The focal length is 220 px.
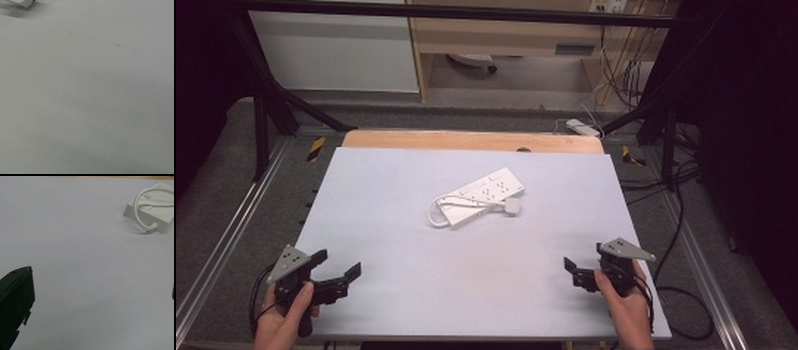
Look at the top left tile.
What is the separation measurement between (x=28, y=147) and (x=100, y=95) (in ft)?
0.208

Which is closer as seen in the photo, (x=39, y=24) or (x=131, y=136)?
(x=131, y=136)

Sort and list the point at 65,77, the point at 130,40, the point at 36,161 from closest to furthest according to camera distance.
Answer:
the point at 36,161
the point at 65,77
the point at 130,40

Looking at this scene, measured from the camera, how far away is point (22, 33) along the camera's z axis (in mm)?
220

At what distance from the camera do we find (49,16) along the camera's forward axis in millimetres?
236

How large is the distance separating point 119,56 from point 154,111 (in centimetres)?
5.9

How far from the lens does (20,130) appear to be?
0.483ft

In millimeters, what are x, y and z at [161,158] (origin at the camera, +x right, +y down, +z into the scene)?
(44, 42, 133)

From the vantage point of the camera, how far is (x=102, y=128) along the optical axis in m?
0.147

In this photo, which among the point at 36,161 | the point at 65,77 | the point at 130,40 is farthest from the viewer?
the point at 130,40

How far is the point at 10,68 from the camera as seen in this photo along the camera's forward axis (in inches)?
7.36

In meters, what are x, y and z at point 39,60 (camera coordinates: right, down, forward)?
(-0.042, -0.023, 0.192)

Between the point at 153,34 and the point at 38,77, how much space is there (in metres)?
0.112

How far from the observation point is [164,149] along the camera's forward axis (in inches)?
5.37

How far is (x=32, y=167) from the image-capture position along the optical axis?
130 mm

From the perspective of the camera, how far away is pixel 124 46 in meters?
0.200

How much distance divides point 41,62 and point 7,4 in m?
0.113

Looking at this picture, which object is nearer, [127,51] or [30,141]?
[30,141]

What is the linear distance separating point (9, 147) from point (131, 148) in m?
0.077

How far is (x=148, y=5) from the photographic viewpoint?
0.793 feet

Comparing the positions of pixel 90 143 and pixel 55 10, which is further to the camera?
pixel 55 10

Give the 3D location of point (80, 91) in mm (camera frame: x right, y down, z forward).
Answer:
(-5, 4, 168)

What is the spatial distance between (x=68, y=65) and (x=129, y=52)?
2.08 inches
